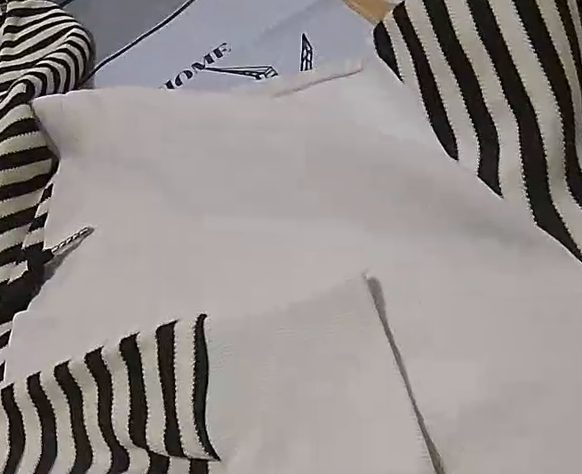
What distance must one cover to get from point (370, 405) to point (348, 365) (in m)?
0.015

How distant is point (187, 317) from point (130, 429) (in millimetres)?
48

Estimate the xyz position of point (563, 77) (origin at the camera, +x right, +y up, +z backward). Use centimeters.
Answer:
(8.6, 5.4, -19.8)

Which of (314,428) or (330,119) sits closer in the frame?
(314,428)

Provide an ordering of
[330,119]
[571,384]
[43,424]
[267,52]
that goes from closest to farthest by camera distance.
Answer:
1. [571,384]
2. [43,424]
3. [330,119]
4. [267,52]

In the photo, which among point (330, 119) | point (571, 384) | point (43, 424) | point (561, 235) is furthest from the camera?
point (330, 119)

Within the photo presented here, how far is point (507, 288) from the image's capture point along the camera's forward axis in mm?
182

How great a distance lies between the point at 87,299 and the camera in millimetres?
262

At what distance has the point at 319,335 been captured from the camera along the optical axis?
19.4cm

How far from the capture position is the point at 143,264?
26.0 cm

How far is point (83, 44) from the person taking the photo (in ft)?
1.308

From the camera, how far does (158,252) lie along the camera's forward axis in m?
0.260

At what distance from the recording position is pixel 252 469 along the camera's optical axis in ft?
0.575

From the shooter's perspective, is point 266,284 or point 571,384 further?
point 266,284

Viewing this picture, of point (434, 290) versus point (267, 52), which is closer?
point (434, 290)

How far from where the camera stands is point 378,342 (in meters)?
0.187

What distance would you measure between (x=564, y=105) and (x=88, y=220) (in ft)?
0.663

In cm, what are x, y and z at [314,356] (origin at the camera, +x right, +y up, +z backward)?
(0.7, -3.4, -19.1)

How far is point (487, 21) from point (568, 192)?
0.067 m

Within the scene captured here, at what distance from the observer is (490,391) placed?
16.7cm

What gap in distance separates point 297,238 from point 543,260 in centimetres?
8.8

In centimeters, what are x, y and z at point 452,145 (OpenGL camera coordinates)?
(5.3, 3.2, -21.7)

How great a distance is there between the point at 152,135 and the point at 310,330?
0.132 m
